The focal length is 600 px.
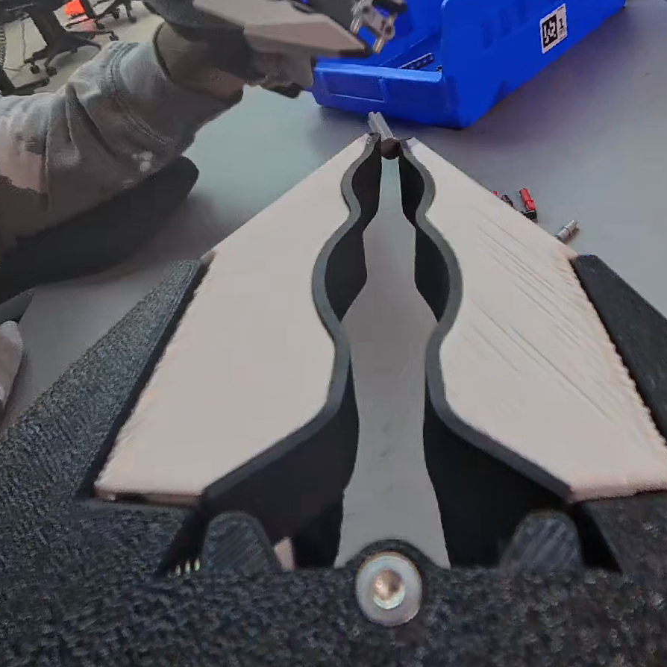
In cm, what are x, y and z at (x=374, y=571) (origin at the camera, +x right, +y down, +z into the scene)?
(0.4, 2.0, 5.9)

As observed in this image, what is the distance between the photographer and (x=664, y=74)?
0.40 metres

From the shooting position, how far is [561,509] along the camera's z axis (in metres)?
0.07

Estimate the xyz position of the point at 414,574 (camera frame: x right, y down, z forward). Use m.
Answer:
(0.008, 0.020, 0.058)

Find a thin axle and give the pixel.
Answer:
(377, 126)

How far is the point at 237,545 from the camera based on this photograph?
65 mm

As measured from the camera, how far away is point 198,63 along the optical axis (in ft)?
1.20

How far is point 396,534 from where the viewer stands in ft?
0.77

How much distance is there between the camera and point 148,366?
0.08 m

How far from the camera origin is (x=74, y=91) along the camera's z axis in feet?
1.39

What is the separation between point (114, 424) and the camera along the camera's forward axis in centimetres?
7.7
